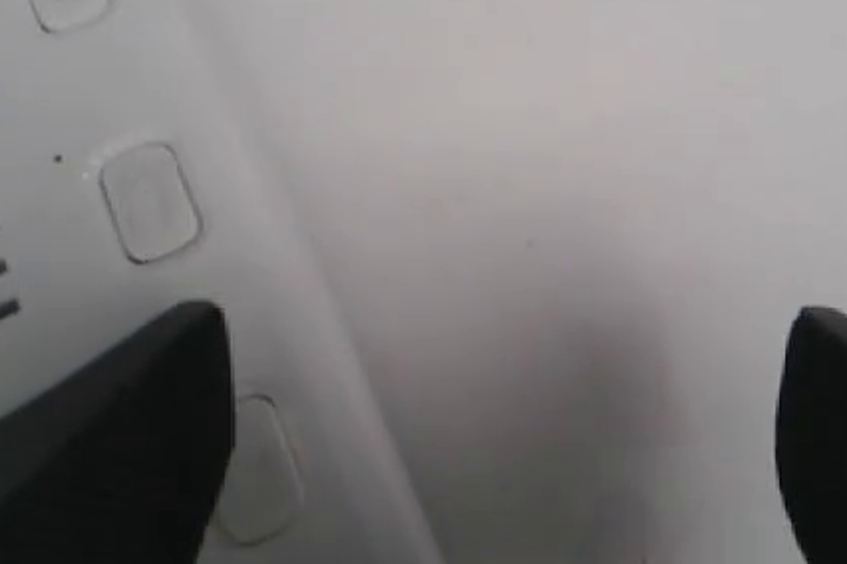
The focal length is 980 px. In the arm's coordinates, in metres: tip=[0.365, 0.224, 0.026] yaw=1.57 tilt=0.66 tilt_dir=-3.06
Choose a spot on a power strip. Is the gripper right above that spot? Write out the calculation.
Power strip: pixel (64, 181)
Spot straight below the gripper: (511, 432)
Error right in the image ≈ -0.068 m
Error up in the image ≈ 0.035 m
Image right, in the arm's axes = (cos(yaw), sin(yaw)) = (cos(1.57), sin(1.57)) = (0.001, 1.000)
Image up, in the arm's axes = (-sin(yaw), cos(yaw)) = (-1.000, 0.001)
Move = error right × image right + error up × image up = -0.068 × (0.001, 1.000) + 0.035 × (-1.000, 0.001) = (-0.035, -0.068) m
Target = tip + move = (0.365, 0.224) + (-0.035, -0.068) = (0.330, 0.156) m
Length of the move = √((-0.035)² + (-0.068)²) = 0.076 m
Lined up (within 0.02 m)? 0.076 ≥ 0.02, so no
